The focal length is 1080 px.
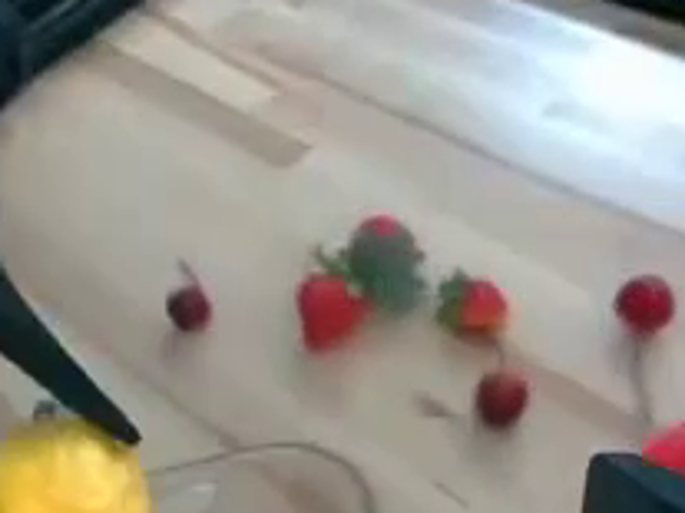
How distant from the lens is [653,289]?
487mm

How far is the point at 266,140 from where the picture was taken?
623 millimetres

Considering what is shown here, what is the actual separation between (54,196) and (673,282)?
33.4 centimetres

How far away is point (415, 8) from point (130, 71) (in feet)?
0.596

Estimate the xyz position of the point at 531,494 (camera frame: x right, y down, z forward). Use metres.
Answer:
(0.074, 0.097, 0.450)

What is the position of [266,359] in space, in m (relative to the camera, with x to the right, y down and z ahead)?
(-0.038, 0.049, 0.514)

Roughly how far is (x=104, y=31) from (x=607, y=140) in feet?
1.113

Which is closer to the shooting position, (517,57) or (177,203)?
(177,203)

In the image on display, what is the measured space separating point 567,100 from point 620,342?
16.5cm

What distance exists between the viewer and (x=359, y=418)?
48.4cm

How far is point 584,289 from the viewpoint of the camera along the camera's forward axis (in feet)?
1.704

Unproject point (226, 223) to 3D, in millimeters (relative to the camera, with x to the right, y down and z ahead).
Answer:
(-64, -18, 581)

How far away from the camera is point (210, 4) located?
0.726m

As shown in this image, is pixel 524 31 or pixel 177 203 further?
pixel 524 31

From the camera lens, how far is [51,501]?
9.29 inches

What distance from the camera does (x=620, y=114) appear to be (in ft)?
1.956

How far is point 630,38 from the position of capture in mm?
638

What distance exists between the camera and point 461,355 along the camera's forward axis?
0.502 m

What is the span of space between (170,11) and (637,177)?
13.05 inches

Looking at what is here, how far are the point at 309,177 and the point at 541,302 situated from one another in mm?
150
